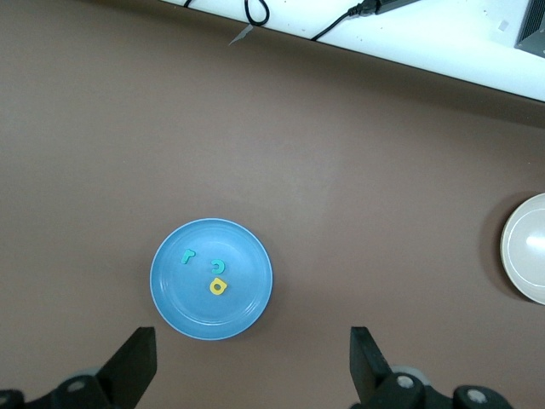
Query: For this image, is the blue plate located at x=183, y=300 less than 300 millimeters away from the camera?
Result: No
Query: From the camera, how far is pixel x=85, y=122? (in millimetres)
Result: 559 millimeters
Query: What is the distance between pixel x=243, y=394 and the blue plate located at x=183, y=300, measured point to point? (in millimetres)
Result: 191 millimeters
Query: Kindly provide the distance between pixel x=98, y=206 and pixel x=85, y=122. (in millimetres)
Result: 146 millimeters
